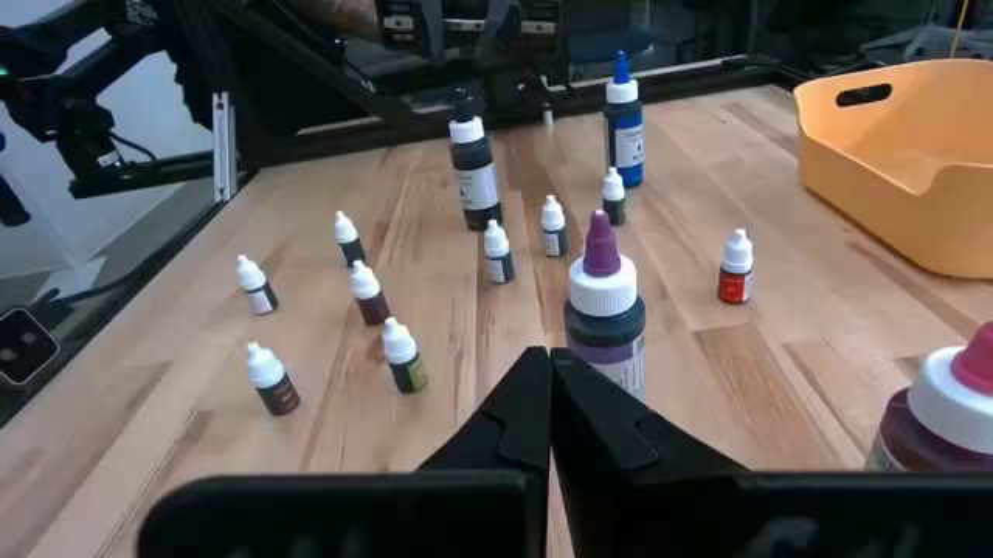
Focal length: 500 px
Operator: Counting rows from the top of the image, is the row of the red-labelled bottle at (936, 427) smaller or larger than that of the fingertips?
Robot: larger
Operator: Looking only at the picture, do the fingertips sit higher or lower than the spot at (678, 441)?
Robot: higher
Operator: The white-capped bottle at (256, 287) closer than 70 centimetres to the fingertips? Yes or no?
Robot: yes
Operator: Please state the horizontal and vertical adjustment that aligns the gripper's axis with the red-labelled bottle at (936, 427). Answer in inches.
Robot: right: 4.2 inches, down: 1.2 inches
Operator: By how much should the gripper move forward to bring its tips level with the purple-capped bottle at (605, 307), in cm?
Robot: 8.6 centimetres
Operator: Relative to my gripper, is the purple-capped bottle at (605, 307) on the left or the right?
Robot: right
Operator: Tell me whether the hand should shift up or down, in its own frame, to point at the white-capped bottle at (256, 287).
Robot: down
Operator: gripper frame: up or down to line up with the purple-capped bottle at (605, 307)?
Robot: down
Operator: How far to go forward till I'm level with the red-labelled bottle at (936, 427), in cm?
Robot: 1.8 centimetres
